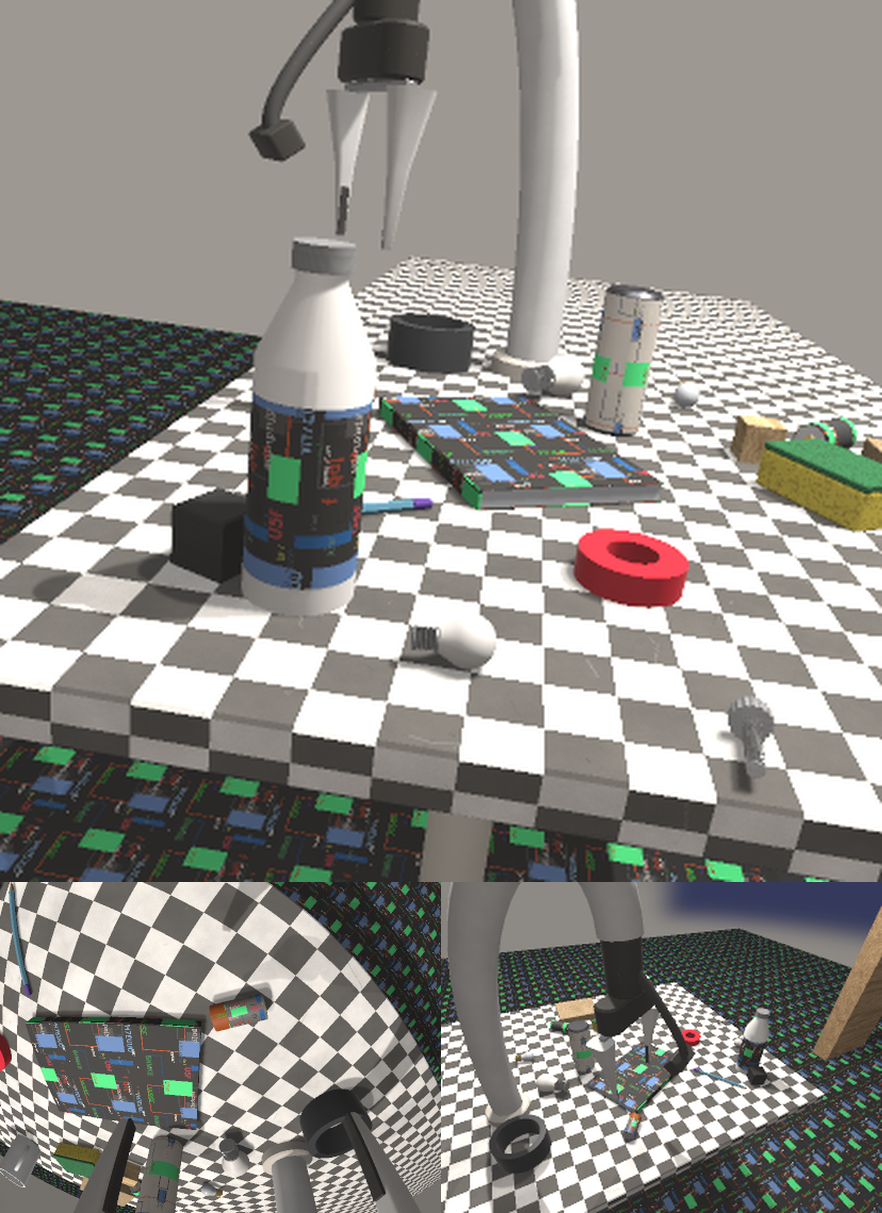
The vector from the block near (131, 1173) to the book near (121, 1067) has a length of 9.9 in.
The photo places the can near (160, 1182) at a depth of 10.0 in.
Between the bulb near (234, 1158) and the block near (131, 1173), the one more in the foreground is the bulb.
